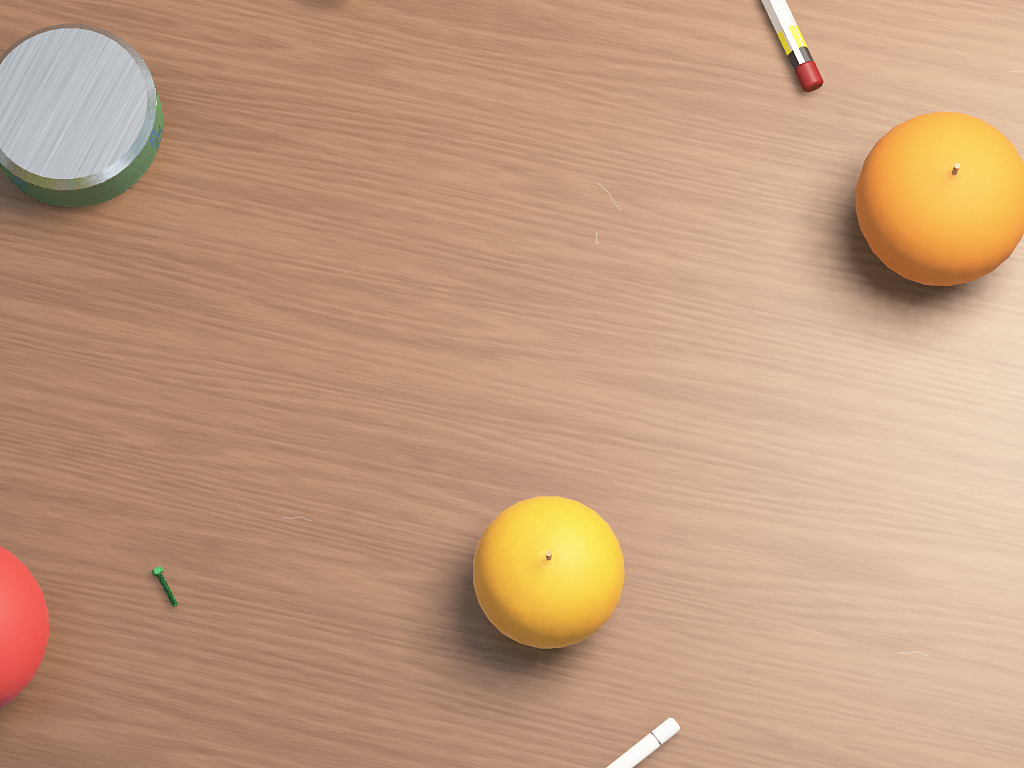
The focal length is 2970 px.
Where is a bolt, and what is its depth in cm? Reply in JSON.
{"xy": [164, 584], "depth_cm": 139.4}
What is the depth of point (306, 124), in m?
1.456
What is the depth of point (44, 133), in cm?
141.8
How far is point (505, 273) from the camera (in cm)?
143.6
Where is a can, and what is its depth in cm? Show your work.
Pixel: (76, 115)
Endpoints: (81, 24), (81, 206)
Span in the image = 206 − 24 = 182 px
Physical span ≈ 8.8 cm
Distance from the camera = focal length × physical span / span in the image = 2970 × 8.8 / 182 = 143.6 cm
